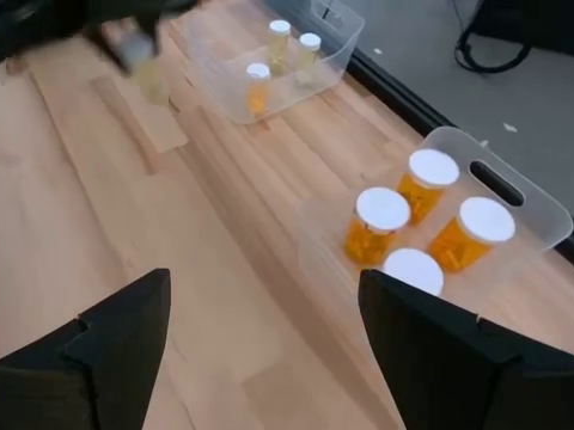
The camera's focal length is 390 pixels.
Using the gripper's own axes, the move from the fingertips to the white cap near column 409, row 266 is 0.13 m right, 0.09 m down and 0.18 m forward.
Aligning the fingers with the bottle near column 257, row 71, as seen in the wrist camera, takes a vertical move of 0.06 m up.
